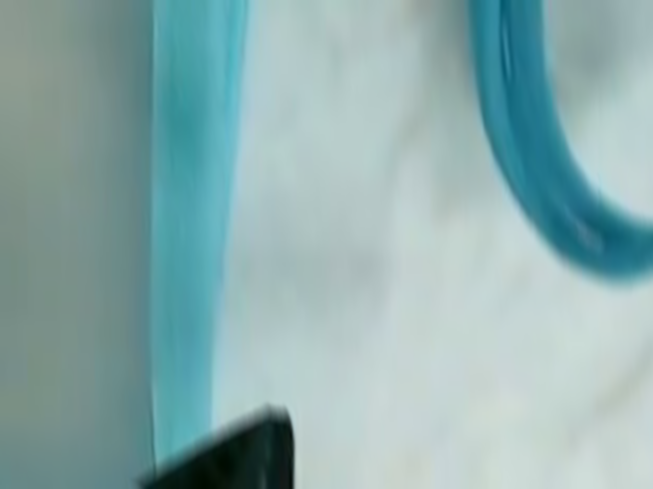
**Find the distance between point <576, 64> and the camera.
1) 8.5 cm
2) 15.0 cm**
2

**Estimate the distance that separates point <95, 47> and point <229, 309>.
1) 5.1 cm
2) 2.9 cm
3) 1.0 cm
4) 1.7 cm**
1

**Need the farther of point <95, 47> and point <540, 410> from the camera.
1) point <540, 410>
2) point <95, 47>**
1

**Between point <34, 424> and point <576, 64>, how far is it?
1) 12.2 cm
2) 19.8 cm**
1

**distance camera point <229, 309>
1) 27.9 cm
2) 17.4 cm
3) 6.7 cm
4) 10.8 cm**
2

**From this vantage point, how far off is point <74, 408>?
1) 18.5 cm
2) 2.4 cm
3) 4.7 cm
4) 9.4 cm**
1

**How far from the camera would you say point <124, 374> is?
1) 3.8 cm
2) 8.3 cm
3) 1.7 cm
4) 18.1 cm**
4

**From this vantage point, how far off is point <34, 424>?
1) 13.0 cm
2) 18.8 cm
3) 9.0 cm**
2

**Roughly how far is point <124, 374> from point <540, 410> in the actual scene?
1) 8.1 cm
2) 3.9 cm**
1

